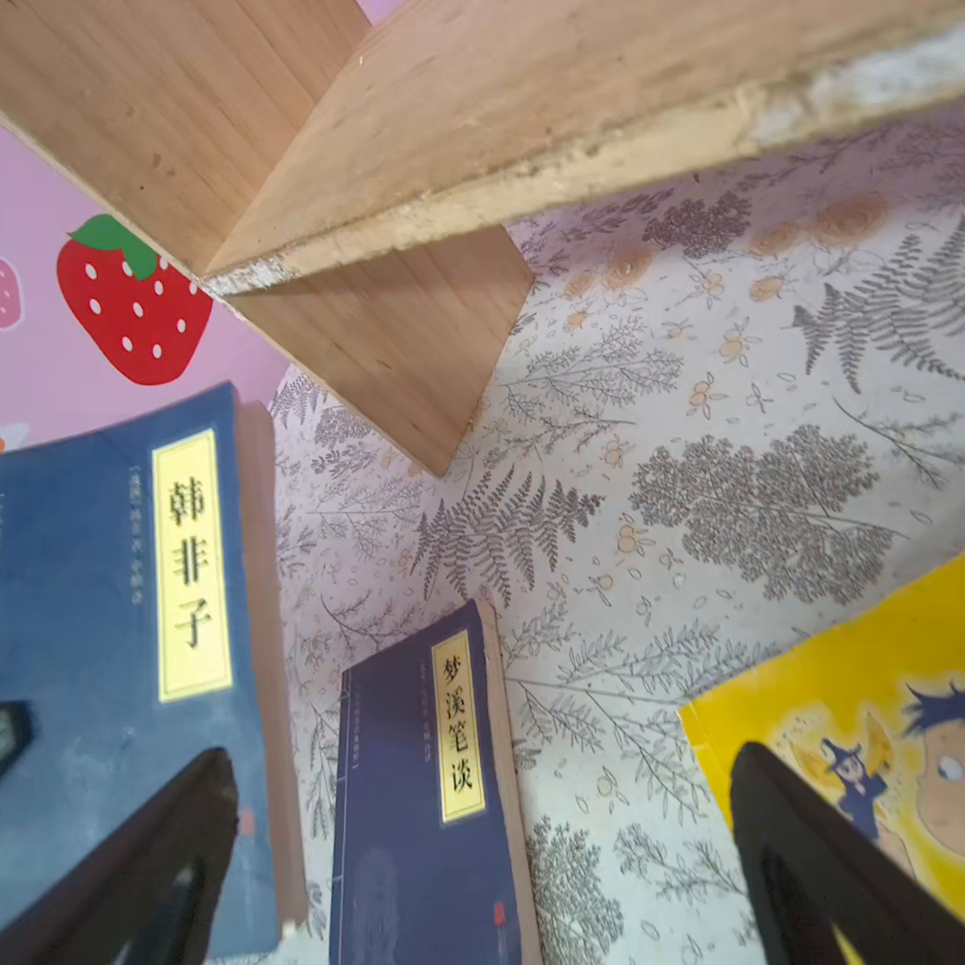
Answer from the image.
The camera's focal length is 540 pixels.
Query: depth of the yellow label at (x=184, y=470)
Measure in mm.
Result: Somewhere near 216 mm.
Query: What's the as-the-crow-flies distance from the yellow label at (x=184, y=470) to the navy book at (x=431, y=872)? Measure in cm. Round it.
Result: About 22 cm.
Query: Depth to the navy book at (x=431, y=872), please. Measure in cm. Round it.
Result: Its depth is about 28 cm.
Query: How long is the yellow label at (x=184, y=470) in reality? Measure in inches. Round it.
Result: It measures roughly 4 in.
